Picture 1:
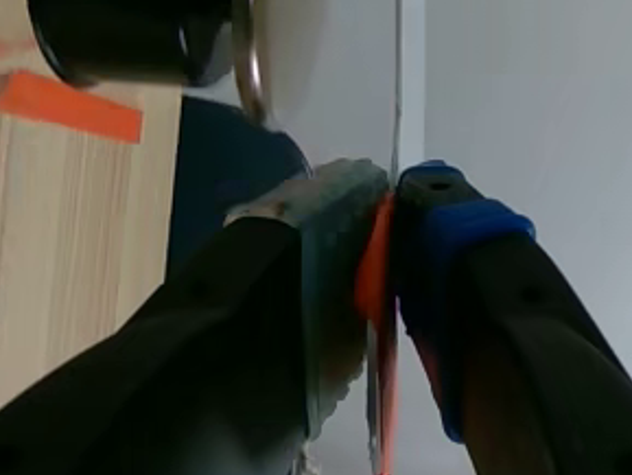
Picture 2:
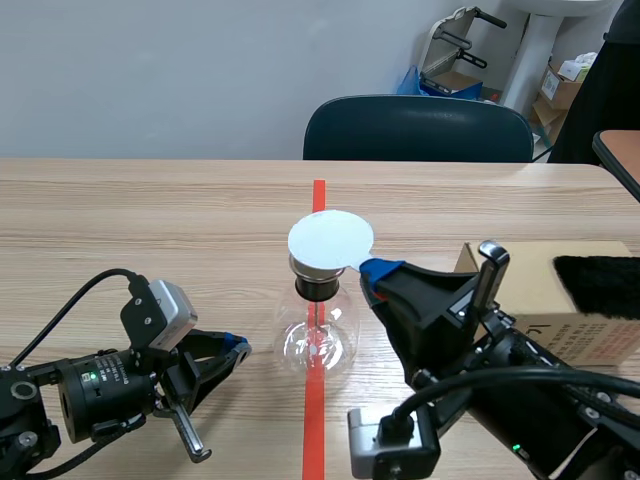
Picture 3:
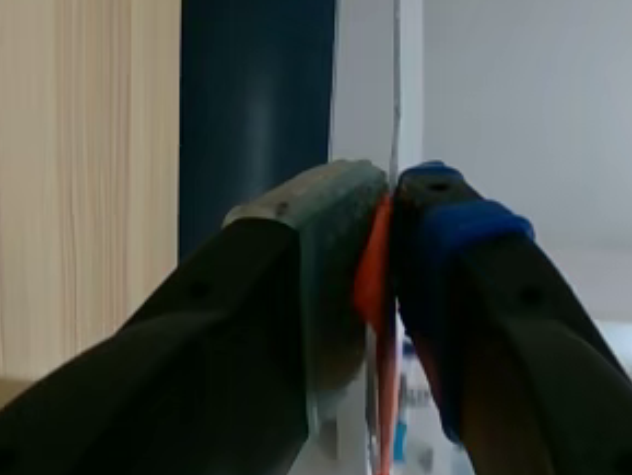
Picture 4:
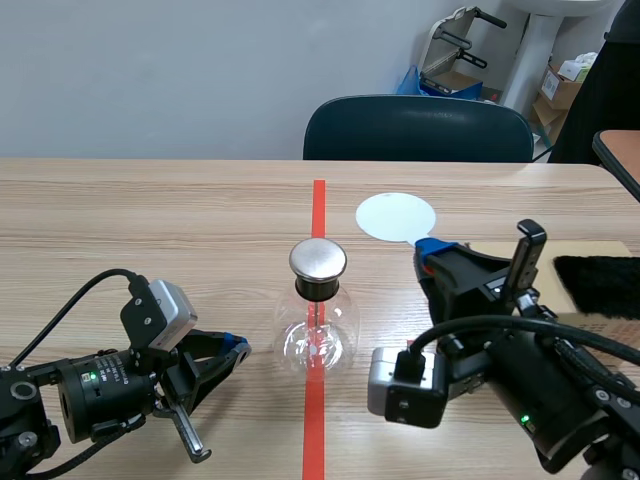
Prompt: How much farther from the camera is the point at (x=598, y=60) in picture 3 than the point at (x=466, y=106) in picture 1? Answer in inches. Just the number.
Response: 12.6

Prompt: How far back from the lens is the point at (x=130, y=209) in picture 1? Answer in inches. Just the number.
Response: 19.5

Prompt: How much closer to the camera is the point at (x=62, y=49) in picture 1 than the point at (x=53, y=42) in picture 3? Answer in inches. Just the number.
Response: 8.9

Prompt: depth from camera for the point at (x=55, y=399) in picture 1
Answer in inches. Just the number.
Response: 3.0

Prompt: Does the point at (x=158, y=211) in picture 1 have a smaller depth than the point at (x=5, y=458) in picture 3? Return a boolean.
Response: False

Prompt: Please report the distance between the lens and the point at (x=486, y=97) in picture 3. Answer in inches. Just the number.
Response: 71.1

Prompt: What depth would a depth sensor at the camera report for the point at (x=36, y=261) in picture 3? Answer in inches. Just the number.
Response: 15.2

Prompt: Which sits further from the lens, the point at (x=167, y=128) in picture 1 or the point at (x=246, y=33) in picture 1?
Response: point at (x=167, y=128) in picture 1

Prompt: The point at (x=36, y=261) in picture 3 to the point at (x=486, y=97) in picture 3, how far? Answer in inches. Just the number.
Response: 60.3

